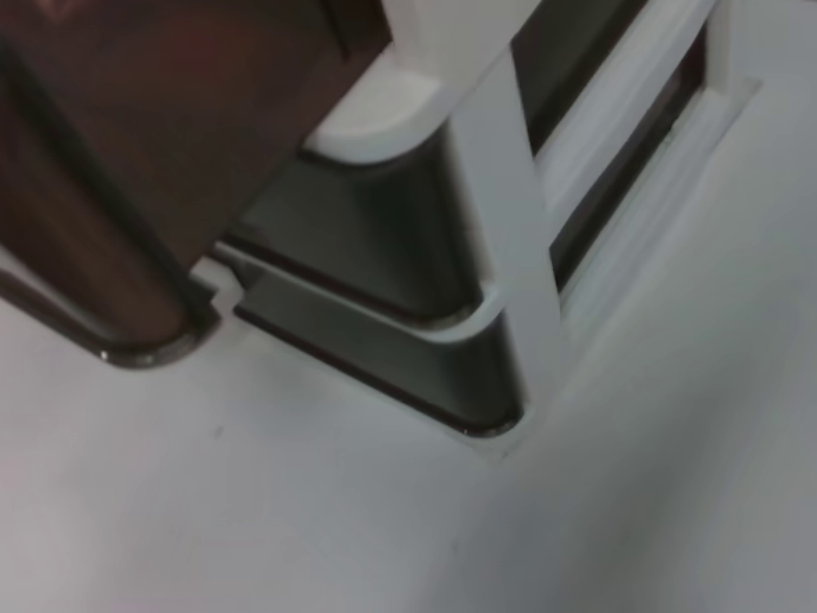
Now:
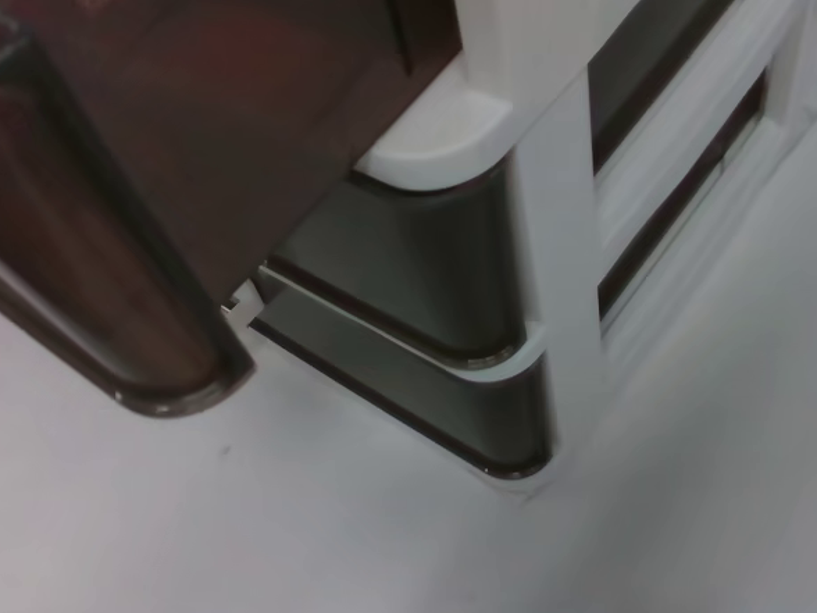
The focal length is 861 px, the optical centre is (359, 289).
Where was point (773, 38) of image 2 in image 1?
[701, 11]
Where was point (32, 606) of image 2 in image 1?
[44, 588]
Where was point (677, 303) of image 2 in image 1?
[633, 267]
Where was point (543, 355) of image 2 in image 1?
[502, 313]
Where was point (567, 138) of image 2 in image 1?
[499, 110]
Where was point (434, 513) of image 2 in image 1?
[416, 476]
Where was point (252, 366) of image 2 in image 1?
[218, 319]
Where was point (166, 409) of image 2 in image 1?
[144, 361]
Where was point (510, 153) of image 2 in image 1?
[445, 126]
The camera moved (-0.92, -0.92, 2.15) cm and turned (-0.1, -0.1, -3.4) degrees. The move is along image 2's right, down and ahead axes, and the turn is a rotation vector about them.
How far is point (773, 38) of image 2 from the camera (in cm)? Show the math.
In image 1: (701, 11)
Lens distortion: small
Corrected for the turn = (701, 11) rotated by (0.1, 0.1, 3.4) degrees = (719, 30)
Parallax in x = 719 - 773 = -54 px
Pixels from centre = 719 - 359 = 360 px
Depth = (focal length * move right - pixels from centre * move ahead) / parallax = (861 * (-0.92) - 360 * 2.15) / (-54) = (-792.12 - 774) / (-54) = -1566.12 / (-54) = 29.0 cm
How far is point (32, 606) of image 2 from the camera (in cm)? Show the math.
In image 1: (44, 588)
Lens distortion: small
Corrected for the turn = (44, 588) rotated by (0.1, 0.1, 3.4) degrees = (29, 567)
Parallax in y = 567 - 606 = -39 px
Pixels from centre = 567 - 289 = 278 px
Depth = (focal length * move down - pixels from centre * move ahead) / parallax = (861 * (-0.92) - 278 * 2.15) / (-39) = (-792.12 - 597.7) / (-39) = -1389.82 / (-39) = 35.6 cm
